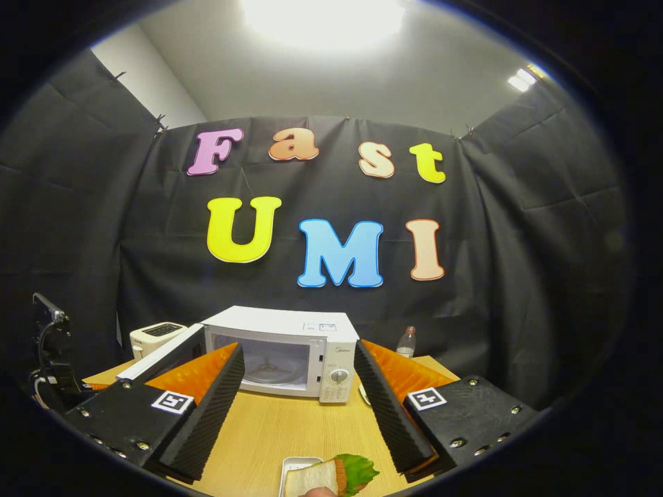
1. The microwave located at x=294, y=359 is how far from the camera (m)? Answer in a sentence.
It's about 0.536 m away.
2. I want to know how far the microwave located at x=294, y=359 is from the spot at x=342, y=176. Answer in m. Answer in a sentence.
I'd say 0.862 m.
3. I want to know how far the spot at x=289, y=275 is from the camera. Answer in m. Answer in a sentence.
That's 0.859 m.
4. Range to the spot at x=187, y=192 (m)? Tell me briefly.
Maybe 0.851 m.
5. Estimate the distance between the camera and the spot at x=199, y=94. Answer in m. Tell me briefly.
Approximately 1.634 m.
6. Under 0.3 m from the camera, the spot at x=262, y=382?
nope
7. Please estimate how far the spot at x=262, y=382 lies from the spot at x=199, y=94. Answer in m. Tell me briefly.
Roughly 3.004 m.
